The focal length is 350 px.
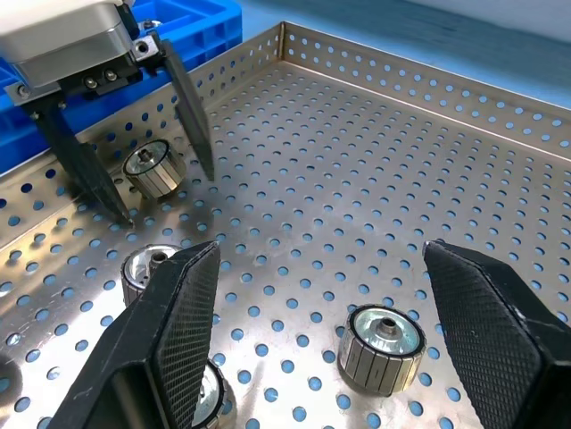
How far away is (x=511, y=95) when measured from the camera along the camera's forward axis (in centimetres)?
30.9

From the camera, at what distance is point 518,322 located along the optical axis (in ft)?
0.205

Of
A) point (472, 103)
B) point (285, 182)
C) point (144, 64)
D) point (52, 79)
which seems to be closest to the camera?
point (52, 79)

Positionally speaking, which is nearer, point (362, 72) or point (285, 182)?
point (285, 182)

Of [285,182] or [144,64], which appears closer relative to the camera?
[144,64]

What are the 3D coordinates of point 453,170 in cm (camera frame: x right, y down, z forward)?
(13.8, -3.4, 27.7)

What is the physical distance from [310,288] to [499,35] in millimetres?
467

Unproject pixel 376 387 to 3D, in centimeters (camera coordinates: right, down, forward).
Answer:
(4.4, 7.9, 15.9)

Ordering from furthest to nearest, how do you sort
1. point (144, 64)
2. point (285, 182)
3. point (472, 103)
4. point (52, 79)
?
point (472, 103)
point (285, 182)
point (144, 64)
point (52, 79)

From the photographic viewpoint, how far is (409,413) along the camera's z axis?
0.160 m

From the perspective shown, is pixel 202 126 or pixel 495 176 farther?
pixel 495 176

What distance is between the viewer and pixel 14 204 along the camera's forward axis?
0.202 metres

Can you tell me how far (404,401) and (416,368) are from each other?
0.074ft

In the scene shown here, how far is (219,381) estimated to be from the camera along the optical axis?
13.6 cm

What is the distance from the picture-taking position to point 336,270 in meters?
0.210

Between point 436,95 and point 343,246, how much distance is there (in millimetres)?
203

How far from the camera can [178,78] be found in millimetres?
200

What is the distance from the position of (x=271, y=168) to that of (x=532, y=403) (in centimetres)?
22.1

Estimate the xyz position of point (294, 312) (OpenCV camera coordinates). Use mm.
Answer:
(8, 54, 191)

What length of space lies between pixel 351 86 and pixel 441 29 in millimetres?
205

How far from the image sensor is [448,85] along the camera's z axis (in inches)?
12.89

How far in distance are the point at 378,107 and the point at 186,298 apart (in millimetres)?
302

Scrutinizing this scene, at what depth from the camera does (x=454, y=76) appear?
0.325 meters
